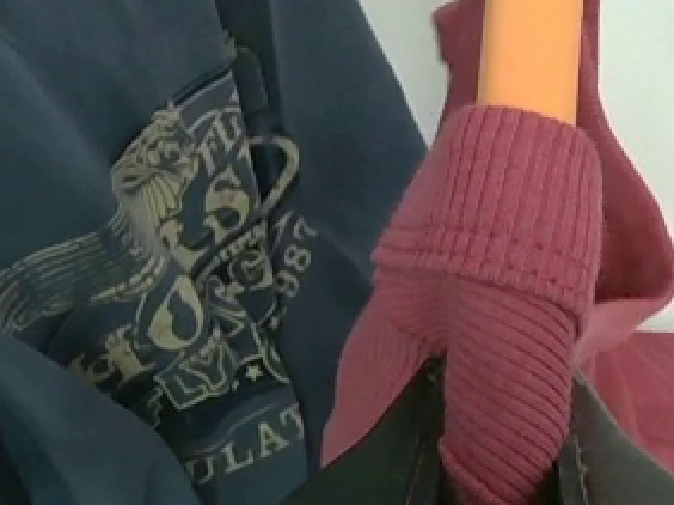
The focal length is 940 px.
- camera-to-spot at pixel column 20, row 360 distance: 301mm
- depth to the spot at pixel column 228, row 10: 453mm
- farther from lens, the spot at pixel column 15, row 144 or the spot at pixel column 175, row 501: the spot at pixel column 175, row 501
